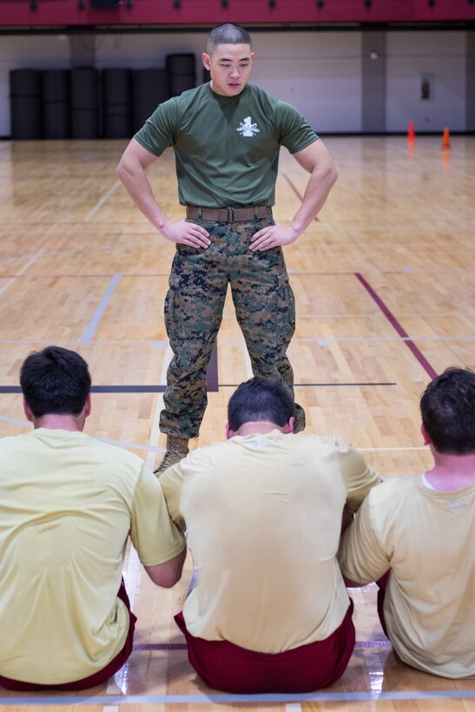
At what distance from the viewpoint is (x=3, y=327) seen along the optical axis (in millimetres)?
14077

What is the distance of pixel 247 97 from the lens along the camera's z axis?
750 cm

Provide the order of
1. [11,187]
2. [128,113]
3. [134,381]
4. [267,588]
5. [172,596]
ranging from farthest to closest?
[128,113], [11,187], [134,381], [172,596], [267,588]

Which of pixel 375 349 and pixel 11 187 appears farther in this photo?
pixel 11 187

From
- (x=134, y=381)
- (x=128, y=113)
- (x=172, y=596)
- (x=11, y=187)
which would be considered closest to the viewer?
(x=172, y=596)

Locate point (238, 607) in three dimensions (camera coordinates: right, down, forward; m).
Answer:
(0.00, 0.69, 5.13)

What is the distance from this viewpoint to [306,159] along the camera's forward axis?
25.7ft

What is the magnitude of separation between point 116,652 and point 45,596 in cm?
42

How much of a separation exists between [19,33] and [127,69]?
3.49 m

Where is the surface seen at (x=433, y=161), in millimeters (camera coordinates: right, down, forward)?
(3894, -3869, 37220)

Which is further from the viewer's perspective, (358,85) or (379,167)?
(358,85)

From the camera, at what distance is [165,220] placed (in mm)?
8021

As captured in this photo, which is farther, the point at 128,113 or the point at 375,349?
the point at 128,113

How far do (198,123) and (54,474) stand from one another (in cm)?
264

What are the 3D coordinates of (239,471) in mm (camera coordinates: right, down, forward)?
(5, 315, 5101)

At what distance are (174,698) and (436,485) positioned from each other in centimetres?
98

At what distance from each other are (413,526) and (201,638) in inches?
27.0

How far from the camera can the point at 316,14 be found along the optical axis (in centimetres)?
4546

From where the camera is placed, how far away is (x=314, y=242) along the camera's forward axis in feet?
68.7

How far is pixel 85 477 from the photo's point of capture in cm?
519

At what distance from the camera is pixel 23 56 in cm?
5066

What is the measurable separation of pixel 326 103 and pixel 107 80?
6.30 m

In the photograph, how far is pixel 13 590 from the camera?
5.05 metres
